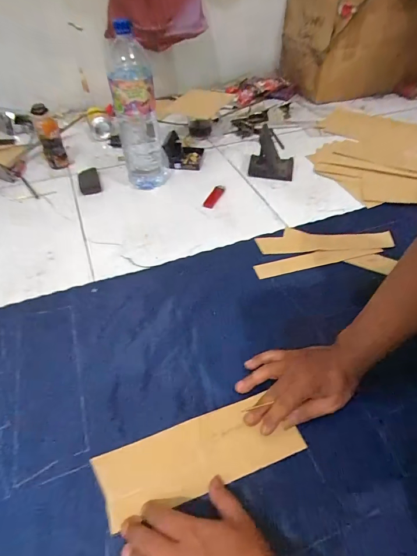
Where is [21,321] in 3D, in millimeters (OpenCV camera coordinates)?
(-304, 71, 537)

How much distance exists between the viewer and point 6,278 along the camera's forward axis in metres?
0.60

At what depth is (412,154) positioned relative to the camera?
2.888ft

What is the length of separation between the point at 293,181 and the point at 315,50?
532 millimetres

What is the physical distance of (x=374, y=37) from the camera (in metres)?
1.09

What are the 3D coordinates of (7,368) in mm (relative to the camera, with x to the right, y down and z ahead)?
(-290, 131, 477)

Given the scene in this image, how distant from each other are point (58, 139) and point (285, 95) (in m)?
0.79

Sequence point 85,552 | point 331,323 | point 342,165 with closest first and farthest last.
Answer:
point 85,552 < point 331,323 < point 342,165

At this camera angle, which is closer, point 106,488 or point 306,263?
point 106,488

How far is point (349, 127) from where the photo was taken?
1.02 metres

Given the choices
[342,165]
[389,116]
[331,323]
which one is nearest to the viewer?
[331,323]

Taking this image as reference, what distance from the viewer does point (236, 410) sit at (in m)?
0.43

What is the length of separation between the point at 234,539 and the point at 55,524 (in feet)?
0.67

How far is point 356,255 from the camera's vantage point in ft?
2.07

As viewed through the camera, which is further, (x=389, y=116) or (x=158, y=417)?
(x=389, y=116)

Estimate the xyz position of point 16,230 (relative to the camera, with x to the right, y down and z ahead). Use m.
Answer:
(-0.399, -0.099, 0.686)

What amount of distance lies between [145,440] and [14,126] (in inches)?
41.96

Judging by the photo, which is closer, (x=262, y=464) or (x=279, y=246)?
(x=262, y=464)

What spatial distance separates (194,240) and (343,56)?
0.92 metres

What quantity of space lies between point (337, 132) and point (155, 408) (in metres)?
0.96

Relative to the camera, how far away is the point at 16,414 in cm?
42.7

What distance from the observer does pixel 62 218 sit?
2.336 ft

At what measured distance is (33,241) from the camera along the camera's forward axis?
65.5 cm
